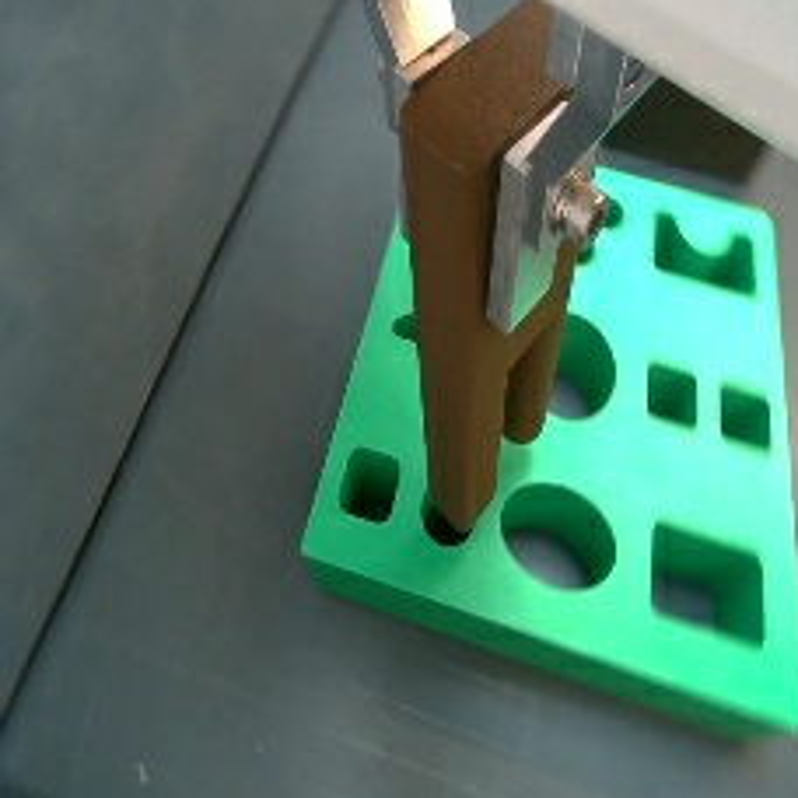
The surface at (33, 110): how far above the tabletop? 94 mm
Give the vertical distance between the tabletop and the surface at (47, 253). 66 mm
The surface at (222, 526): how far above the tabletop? 0 mm
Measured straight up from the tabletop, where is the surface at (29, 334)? 58 mm
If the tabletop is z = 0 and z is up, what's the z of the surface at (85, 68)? 88 mm
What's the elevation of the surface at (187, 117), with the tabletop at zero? 47 mm
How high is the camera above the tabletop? 303 mm
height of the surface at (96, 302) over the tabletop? 43 mm
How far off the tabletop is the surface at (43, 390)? 44 mm
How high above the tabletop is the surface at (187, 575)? 0 mm
